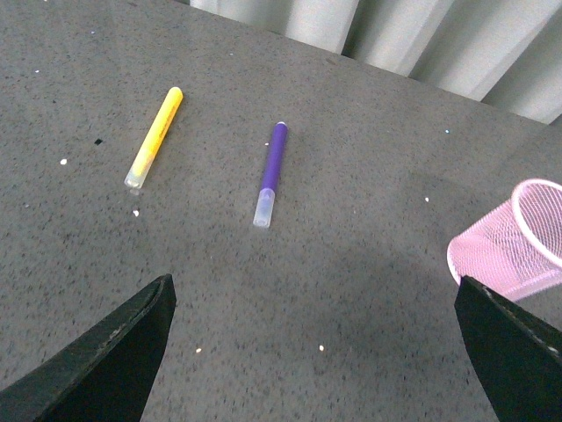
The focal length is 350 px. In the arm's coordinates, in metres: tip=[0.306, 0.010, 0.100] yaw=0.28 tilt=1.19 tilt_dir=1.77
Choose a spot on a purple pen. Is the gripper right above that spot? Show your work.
Purple pen: at (264, 210)
Where the gripper would land: (235, 401)
Error right in the picture ≈ 0.012 m
Error up in the picture ≈ 0.162 m
Picture right, in the arm's axes = (cos(yaw), sin(yaw)) = (cos(0.28), sin(0.28)) = (0.961, 0.276)
Picture up, in the arm's axes = (-sin(yaw), cos(yaw)) = (-0.276, 0.961)
Move = error right × picture right + error up × picture up = 0.012 × (0.961, 0.276) + 0.162 × (-0.276, 0.961) = (-0.033, 0.159) m
Target = tip + move = (0.306, 0.010) + (-0.033, 0.159) = (0.273, 0.169) m
Length of the move = √((-0.033)² + 0.159²) = 0.162 m
Lined up (within 0.02 m)? 0.162 ≥ 0.02, so no
